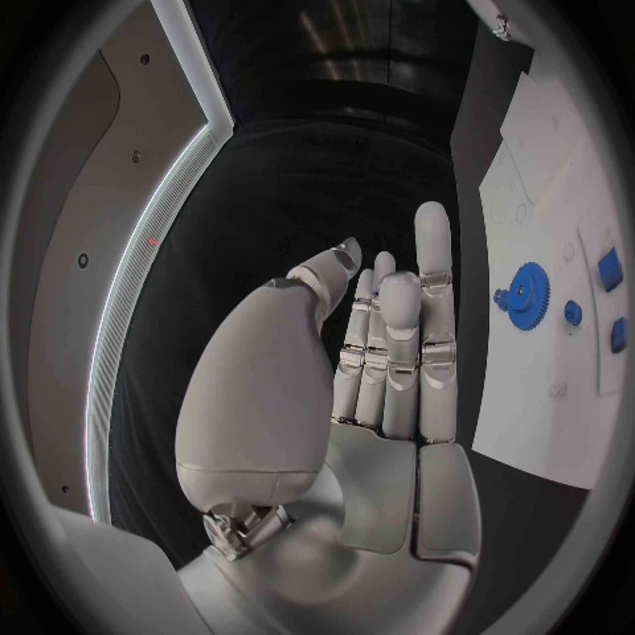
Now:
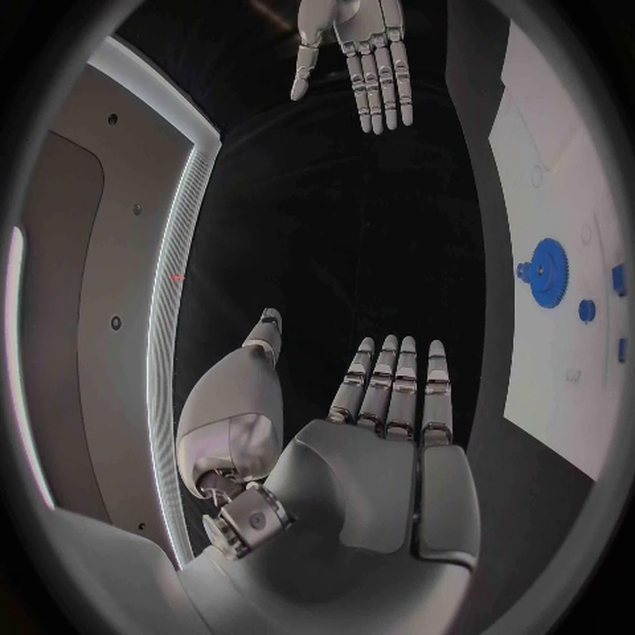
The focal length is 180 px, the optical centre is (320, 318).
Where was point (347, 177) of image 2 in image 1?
[341, 198]
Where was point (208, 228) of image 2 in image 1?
[197, 205]
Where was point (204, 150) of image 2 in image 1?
[215, 131]
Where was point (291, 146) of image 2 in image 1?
[296, 156]
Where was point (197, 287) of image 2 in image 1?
[171, 259]
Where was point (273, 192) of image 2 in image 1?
[268, 191]
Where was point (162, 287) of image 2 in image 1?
[137, 245]
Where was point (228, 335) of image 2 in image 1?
[189, 315]
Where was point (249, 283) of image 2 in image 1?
[222, 269]
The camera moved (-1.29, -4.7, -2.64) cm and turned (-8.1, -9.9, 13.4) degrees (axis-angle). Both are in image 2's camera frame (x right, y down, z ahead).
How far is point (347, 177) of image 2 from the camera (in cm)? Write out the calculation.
Same point in image 1: (341, 198)
Lens distortion: too large to triangulate
Depth by eye ≈ 49.2 cm
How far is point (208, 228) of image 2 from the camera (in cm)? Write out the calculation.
Same point in image 1: (197, 205)
Lens distortion: too large to triangulate
Depth by eye ≈ 84.2 cm
